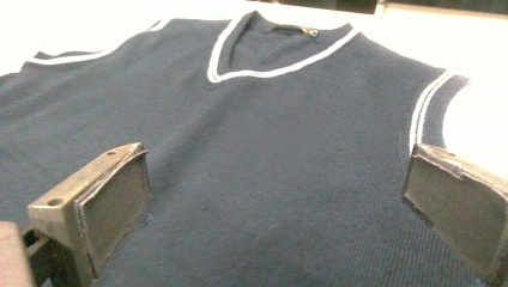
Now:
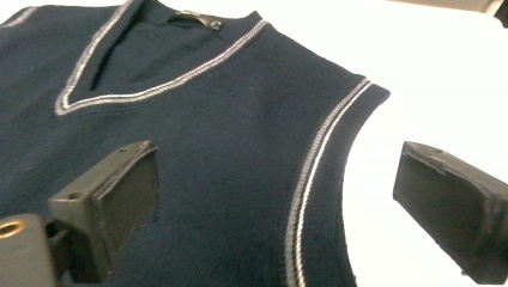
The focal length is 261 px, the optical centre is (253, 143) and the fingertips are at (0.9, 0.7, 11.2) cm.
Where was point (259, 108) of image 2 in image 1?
[365, 85]
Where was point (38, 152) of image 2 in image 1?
[203, 105]
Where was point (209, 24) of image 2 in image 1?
[308, 32]
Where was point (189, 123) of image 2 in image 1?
[311, 93]
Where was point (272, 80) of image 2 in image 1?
[370, 69]
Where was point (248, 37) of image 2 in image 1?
[345, 40]
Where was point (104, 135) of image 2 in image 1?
[250, 96]
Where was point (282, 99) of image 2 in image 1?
[381, 81]
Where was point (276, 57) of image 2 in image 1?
[369, 55]
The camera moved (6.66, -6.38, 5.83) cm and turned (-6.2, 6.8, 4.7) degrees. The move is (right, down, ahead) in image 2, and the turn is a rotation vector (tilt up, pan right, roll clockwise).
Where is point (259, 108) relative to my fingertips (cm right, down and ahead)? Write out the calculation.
Match in image 1: (365, 85)
Lens distortion: small
Without the rotation = (365, 85) rotated by (6.2, -6.8, -4.7) degrees = (327, 50)
Shift in x = 327 - 259 = 68 px
Pixels from centre = 327 - 253 = 74 px
Depth = (focal length × move right - pixels from centre × move ahead) / shift = (261 × 6.66 - 74 × 5.83) / 68 = (1738.26 - 431.42) / 68 = 1306.84 / 68 = 19.2 cm
Right of the camera = (x - centre x) × depth / focal length = (259 - 253) × 19.2 / 261 = 0.4 cm
Down from the camera = (y - centre y) × depth / focal length = (108 - 143) × 19.2 / 261 = -2.6 cm
Offset = (right, down, depth) - fingertips = (0.4, -2.6, 19.2) - (0.9, 0.7, 11.2) = (-0.5, -3.3, 8.0) cm
Between the fingers? no
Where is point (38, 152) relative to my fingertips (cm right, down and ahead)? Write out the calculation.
Match in image 1: (203, 105)
Lens distortion: small
Without the rotation = (203, 105) rotated by (6.2, -6.8, -4.7) degrees = (164, 80)
Shift in x = 164 - 38 = 126 px
Pixels from centre = 164 - 253 = -89 px
Depth = (focal length × move right - pixels from centre × move ahead) / shift = (261 × 6.66 - (-89) × 5.83) / 126 = (1738.26 - (-518.87)) / 126 = 2257.13 / 126 = 17.9 cm
Right of the camera ≈ -14.9 cm
Down from the camera ≈ 0.6 cm
Offset = (right, down, depth) - fingertips = (-14.9, 0.6, 17.9) - (0.9, 0.7, 11.2) = (-15.8, -0.1, 6.7) cm
Between the fingers? no
